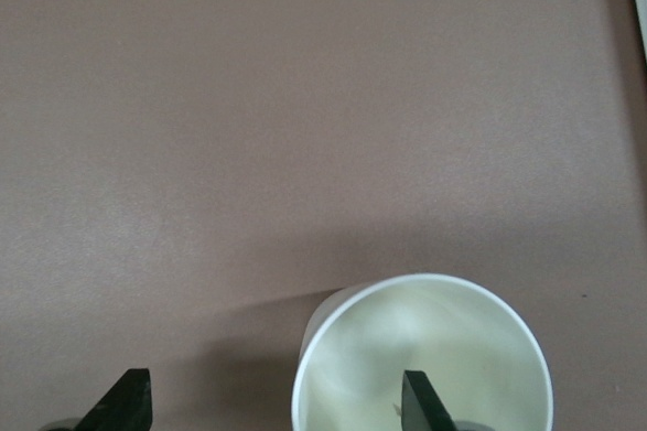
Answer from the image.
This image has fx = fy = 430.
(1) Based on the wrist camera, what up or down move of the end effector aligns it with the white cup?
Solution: 1.9 centimeters up
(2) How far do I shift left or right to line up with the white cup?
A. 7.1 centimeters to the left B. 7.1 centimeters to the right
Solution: B
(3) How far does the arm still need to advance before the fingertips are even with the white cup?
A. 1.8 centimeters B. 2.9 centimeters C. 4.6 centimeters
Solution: B
